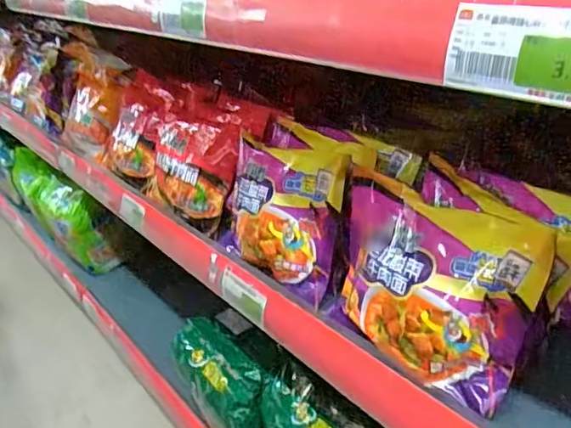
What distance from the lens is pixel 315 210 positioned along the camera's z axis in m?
0.529

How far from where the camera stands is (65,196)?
3.656ft

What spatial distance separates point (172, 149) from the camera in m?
0.704

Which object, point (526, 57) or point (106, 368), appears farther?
point (106, 368)

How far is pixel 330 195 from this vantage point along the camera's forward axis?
51.7cm

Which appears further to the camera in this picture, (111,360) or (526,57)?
(111,360)

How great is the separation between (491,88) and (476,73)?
1.1 centimetres

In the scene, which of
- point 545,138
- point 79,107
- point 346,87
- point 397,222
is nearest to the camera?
point 397,222

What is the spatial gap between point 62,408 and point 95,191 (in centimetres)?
40.8

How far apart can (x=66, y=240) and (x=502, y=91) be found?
1021mm

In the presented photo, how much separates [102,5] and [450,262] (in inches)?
19.31

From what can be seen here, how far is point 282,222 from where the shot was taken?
543 mm

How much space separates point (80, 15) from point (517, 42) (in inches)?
22.43

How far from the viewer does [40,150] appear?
1.088 metres

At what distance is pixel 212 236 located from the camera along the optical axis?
658 mm

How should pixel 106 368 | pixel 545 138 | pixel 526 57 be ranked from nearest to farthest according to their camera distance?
pixel 526 57, pixel 545 138, pixel 106 368

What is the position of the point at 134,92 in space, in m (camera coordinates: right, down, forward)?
(-0.229, -0.184, 0.839)

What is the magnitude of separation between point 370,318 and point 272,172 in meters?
0.176

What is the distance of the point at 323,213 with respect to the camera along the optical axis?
52.6 cm

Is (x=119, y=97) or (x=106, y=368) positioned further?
(x=106, y=368)

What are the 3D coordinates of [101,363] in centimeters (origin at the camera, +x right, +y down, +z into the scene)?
(-34.5, 28.0, 103.7)

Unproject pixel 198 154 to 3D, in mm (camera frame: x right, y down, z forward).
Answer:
(-103, -71, 651)

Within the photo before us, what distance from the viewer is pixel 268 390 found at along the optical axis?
66.4 cm
